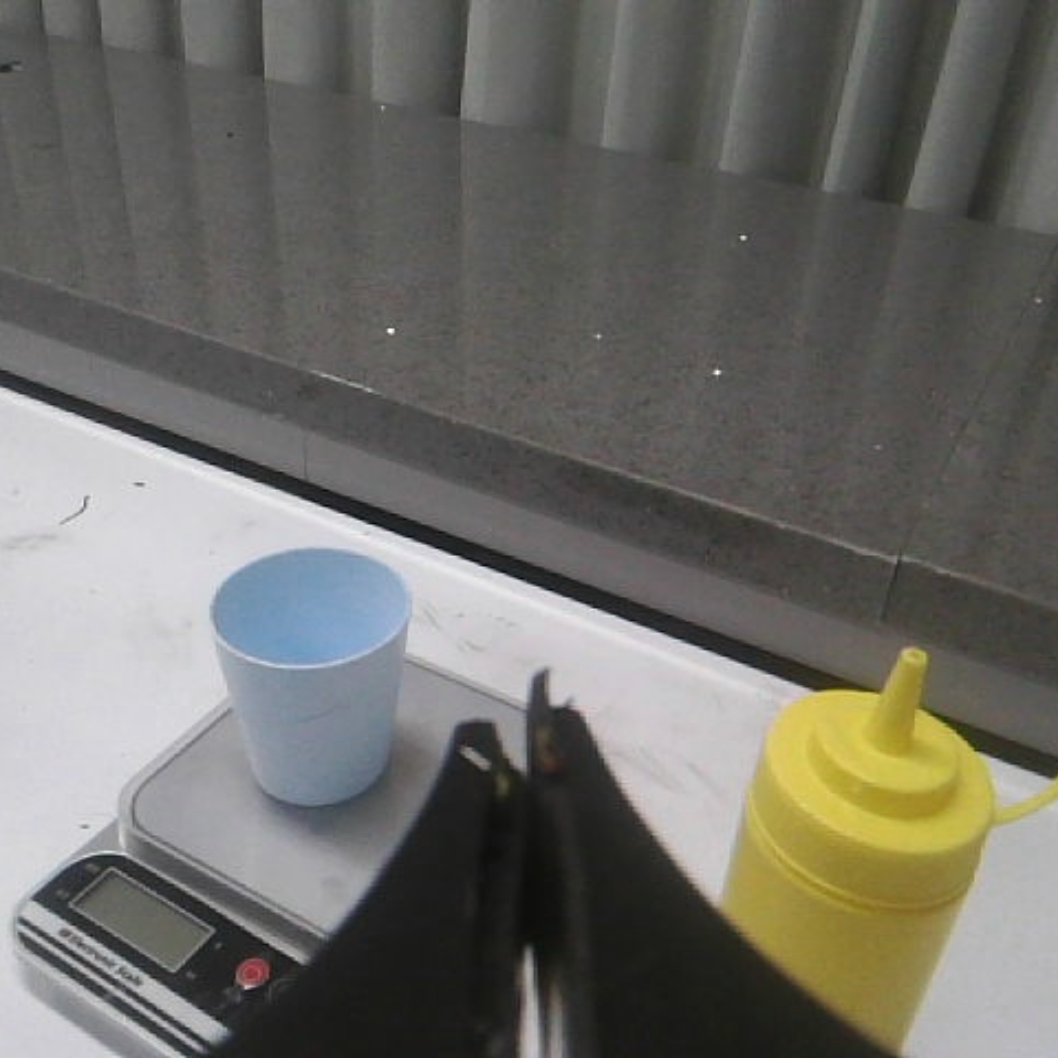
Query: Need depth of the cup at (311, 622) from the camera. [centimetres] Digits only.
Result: 44
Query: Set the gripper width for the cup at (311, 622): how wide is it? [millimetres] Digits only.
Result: 63
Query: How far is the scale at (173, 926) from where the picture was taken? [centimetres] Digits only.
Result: 40
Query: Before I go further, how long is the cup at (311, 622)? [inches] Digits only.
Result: 4
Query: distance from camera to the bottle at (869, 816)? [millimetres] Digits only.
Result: 276
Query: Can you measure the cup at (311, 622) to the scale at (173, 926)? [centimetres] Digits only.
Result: 12
